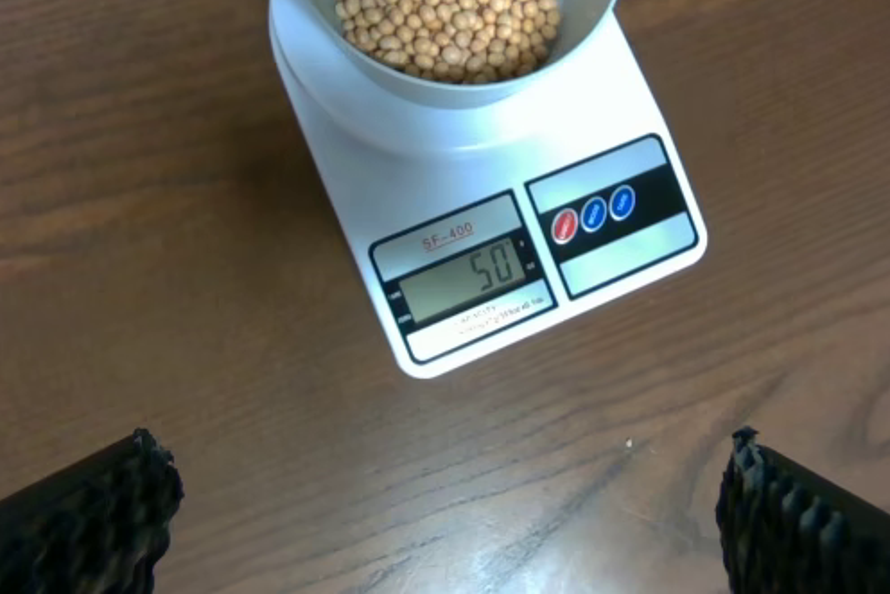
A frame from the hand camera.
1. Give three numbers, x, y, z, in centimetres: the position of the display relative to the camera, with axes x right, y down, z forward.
(1.4, -0.1, 25.1)
